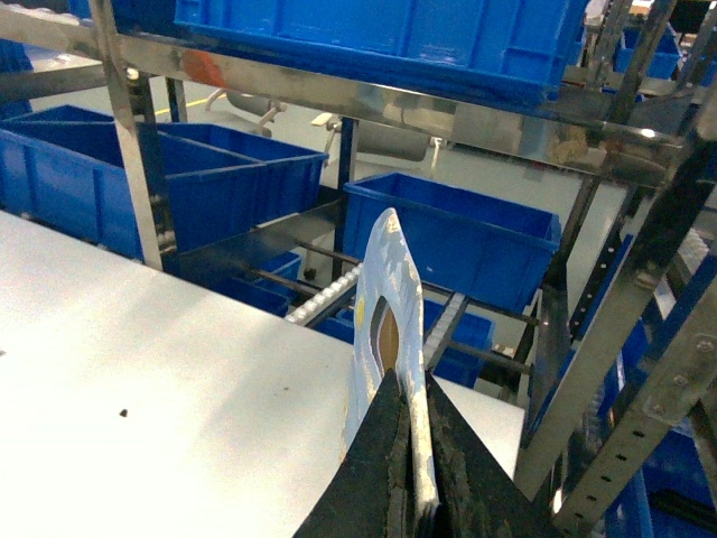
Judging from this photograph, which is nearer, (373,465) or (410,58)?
(373,465)

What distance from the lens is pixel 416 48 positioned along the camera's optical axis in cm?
39.7

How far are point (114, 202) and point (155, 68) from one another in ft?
1.193

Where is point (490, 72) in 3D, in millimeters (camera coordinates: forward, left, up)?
(379, -104, 174)

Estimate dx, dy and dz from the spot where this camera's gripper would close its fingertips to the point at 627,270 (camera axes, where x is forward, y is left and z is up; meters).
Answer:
(0.316, -0.235, 0.029)

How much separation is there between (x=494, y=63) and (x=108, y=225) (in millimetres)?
726

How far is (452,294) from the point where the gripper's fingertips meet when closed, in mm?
856

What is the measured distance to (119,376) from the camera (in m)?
0.537

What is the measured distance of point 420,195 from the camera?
117.7cm

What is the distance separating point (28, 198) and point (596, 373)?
1051 millimetres

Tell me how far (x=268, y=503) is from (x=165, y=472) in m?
0.109

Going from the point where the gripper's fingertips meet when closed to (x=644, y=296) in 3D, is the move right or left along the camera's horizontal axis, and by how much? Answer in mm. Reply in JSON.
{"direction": "right", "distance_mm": 256}

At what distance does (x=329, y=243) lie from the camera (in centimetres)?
130.6

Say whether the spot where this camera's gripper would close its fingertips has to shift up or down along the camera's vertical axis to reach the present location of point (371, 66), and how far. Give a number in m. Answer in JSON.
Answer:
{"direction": "up", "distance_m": 0.222}

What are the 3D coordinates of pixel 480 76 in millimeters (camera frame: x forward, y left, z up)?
(384, -97, 173)

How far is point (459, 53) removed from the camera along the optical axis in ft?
1.266

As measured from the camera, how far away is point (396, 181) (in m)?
1.169

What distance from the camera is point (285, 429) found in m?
0.497

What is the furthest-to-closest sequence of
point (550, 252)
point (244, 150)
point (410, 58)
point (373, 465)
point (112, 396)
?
point (244, 150), point (550, 252), point (112, 396), point (410, 58), point (373, 465)

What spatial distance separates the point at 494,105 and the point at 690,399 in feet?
1.202

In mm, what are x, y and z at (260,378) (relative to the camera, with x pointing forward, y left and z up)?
(556, 133, -126)

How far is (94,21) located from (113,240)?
414mm

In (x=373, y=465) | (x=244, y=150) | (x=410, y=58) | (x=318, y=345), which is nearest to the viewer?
(x=373, y=465)

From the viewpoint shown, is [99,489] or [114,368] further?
[114,368]

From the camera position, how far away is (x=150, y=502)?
16.37 inches

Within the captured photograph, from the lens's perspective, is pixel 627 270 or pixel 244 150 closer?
pixel 627 270

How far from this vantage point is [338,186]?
4.035 ft
